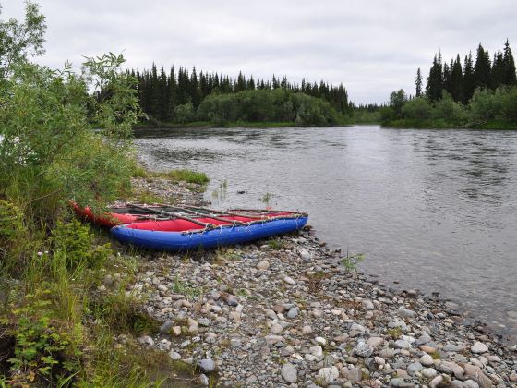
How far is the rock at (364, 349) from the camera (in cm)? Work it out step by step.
Opposite edges: (355, 345), (370, 355)
Actual size: about 25.0 cm
Apparent size = sqrt((370 - 355)^2 + (355 - 345)^2) = 18 px
Focal length: about 420 px
Depth = focal length * actual size / apparent size = 420 * 25.0 / 18 = 583.3 cm
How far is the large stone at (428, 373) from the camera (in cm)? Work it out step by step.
Opposite edges: (419, 373), (437, 372)
Actual size: about 21.9 cm
Apparent size = sqrt((437 - 419)^2 + (373 - 372)^2) = 18 px
Depth = focal length * actual size / apparent size = 420 * 21.9 / 18 = 511.0 cm
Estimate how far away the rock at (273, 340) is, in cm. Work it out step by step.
Opposite edges: (265, 340), (283, 338)
Actual size: about 26.6 cm
Apparent size = sqrt((283 - 265)^2 + (340 - 338)^2) = 18 px
Depth = focal length * actual size / apparent size = 420 * 26.6 / 18 = 620.7 cm
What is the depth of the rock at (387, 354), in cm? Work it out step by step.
Opposite edges: (378, 354), (395, 353)
Actual size: about 23.4 cm
Apparent size = sqrt((395 - 378)^2 + (354 - 353)^2) = 17 px
Depth = focal length * actual size / apparent size = 420 * 23.4 / 17 = 578.1 cm
